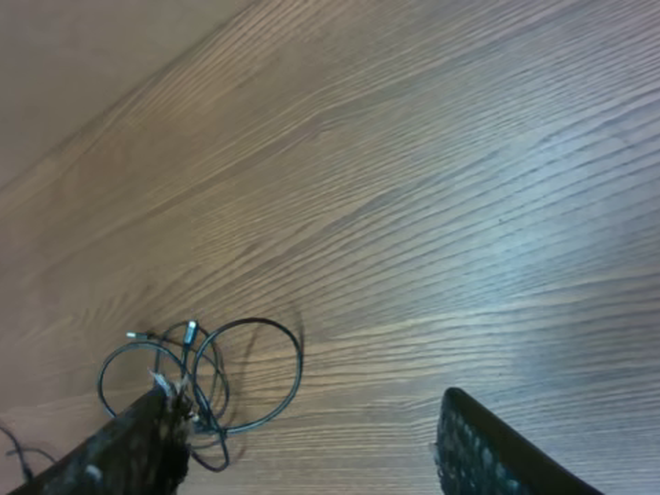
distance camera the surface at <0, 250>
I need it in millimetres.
769 millimetres

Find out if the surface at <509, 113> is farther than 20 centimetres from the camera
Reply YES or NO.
YES

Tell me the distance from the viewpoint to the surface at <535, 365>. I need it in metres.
0.367 metres

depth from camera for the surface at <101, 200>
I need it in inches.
24.8 inches

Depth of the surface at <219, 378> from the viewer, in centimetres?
53.0 centimetres

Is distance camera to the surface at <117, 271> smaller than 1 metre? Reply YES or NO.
YES

